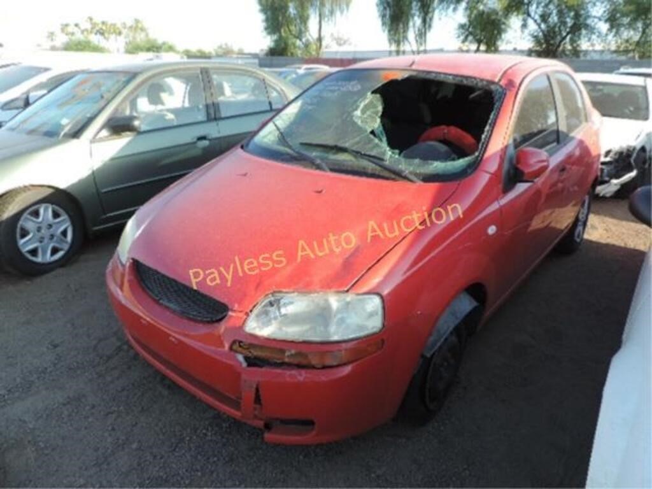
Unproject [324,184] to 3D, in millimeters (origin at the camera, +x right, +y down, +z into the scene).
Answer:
(-8, -294, 2400)

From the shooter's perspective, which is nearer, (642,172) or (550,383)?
(550,383)

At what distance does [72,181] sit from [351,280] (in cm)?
283

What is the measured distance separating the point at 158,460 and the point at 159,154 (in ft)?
9.13

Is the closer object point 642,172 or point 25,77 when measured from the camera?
point 642,172

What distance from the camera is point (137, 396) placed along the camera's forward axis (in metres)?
2.45

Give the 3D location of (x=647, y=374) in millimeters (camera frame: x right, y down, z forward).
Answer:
(912, 369, 1380)

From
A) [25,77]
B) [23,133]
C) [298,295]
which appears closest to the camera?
[298,295]

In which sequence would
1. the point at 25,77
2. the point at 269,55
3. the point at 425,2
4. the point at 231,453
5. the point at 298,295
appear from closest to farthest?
1. the point at 298,295
2. the point at 231,453
3. the point at 25,77
4. the point at 425,2
5. the point at 269,55

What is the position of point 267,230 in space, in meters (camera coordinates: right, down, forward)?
(-0.25, -0.06, 2.12)

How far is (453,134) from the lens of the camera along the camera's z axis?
2957 mm

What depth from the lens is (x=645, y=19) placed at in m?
21.7

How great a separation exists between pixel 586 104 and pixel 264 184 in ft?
9.53

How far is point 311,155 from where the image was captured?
8.81 feet

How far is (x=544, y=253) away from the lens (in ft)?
10.9

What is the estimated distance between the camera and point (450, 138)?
293 cm

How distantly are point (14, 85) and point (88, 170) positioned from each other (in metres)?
5.97

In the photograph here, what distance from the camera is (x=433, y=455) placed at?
2.17 meters

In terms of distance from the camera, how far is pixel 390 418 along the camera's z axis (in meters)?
2.04

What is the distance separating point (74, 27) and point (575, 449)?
7631 cm

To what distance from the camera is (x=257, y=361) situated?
6.01 feet

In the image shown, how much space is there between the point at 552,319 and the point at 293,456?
6.75 ft
